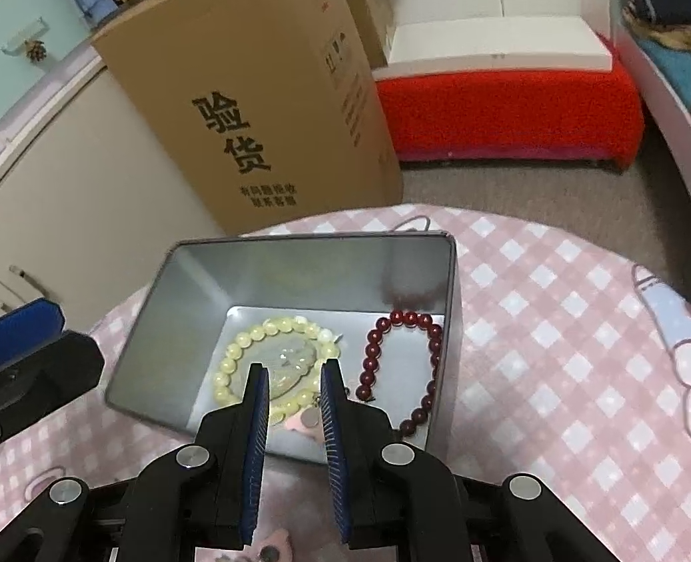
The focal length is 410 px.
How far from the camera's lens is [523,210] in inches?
44.02

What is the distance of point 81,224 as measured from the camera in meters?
0.718

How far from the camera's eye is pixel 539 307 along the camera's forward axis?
0.657 feet

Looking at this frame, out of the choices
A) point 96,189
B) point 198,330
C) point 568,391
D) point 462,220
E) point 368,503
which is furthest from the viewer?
point 96,189

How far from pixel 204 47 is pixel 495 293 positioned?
68.8 cm

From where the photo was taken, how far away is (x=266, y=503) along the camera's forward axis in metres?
0.181

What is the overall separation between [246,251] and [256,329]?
0.195 ft

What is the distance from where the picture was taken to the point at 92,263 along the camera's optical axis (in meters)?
0.753

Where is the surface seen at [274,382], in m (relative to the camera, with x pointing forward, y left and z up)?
(0.210, 0.036, -0.053)

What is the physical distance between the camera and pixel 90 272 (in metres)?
0.750

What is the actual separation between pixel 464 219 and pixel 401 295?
0.077 m

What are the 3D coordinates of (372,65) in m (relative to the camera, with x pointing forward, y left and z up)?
(1.040, -0.092, 0.599)

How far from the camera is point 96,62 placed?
0.708m

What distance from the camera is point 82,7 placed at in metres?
0.668

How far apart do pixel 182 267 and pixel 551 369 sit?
0.649 feet

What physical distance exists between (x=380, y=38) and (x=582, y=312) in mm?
1038

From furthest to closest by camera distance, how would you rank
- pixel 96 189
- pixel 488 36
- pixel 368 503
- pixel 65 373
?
pixel 488 36 → pixel 96 189 → pixel 65 373 → pixel 368 503

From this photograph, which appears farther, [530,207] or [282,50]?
[530,207]

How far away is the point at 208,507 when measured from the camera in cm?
6.6

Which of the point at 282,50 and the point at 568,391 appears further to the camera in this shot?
the point at 282,50

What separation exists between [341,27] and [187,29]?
334mm

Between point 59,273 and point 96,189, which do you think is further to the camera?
point 96,189

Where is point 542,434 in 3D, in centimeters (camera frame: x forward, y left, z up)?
(16.5, -9.3, -6.9)
